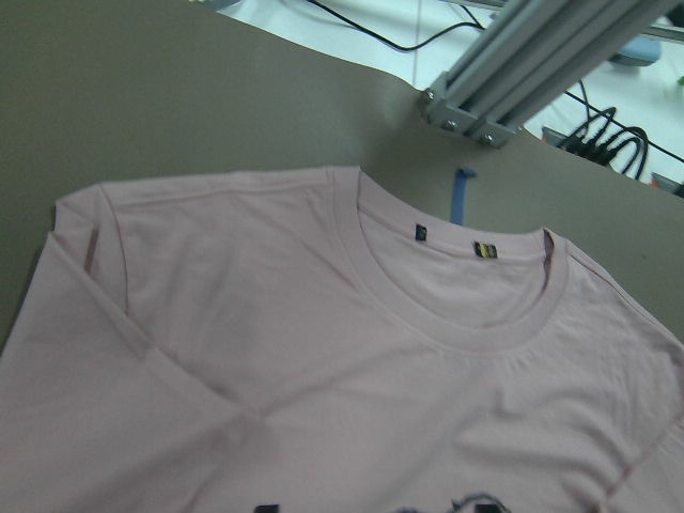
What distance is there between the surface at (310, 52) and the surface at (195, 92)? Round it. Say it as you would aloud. nine centimetres
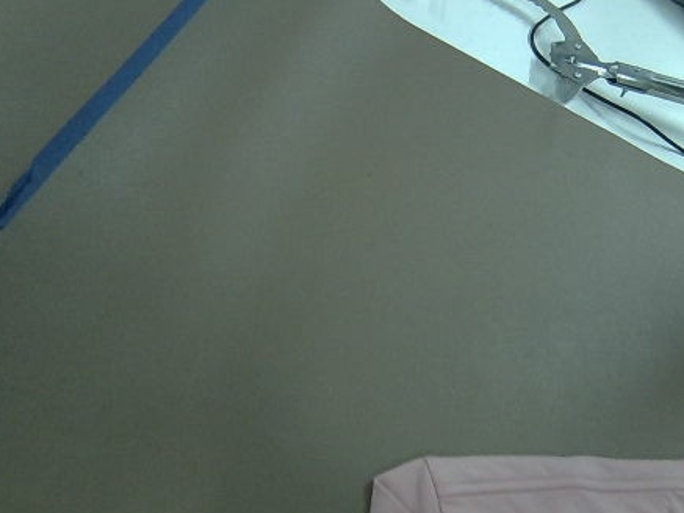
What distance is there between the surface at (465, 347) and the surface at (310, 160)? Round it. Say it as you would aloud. twelve centimetres
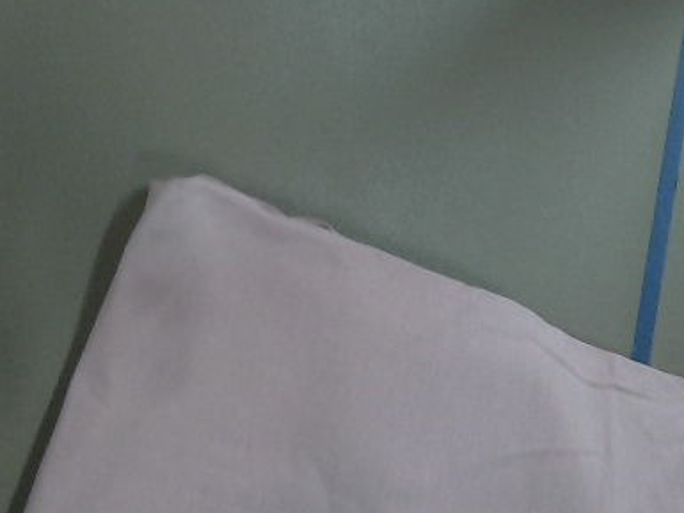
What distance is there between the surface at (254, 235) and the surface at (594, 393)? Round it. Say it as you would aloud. fourteen centimetres
